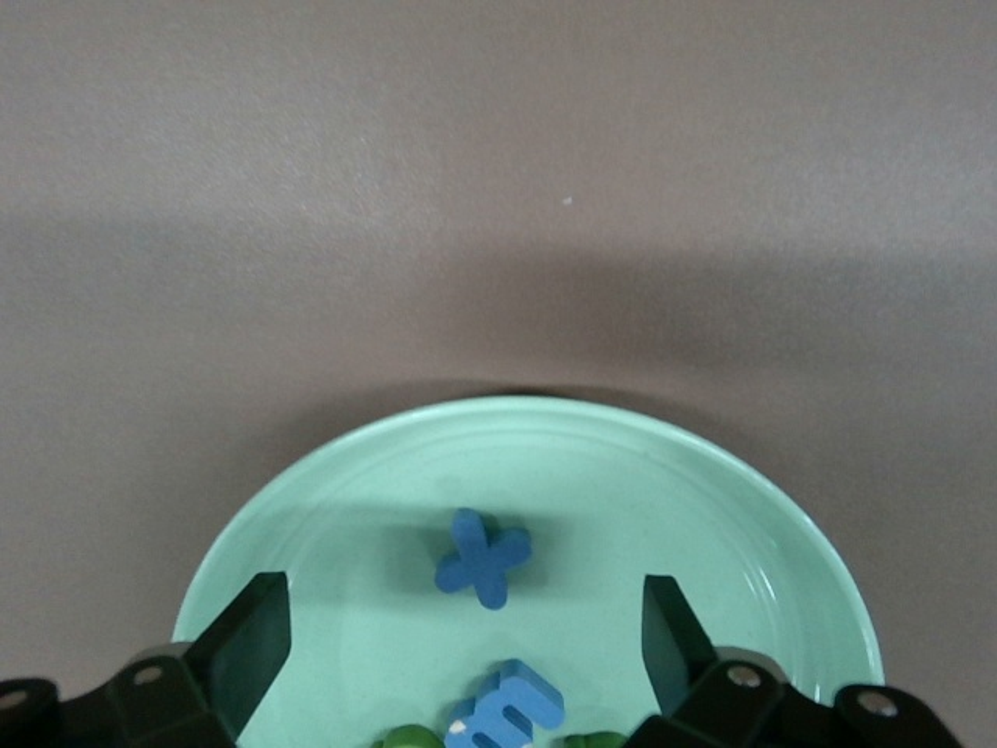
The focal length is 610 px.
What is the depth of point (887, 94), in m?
0.155
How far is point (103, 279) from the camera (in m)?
0.172
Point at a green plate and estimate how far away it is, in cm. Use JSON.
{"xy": [625, 497], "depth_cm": 17.4}
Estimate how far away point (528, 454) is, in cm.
17.1
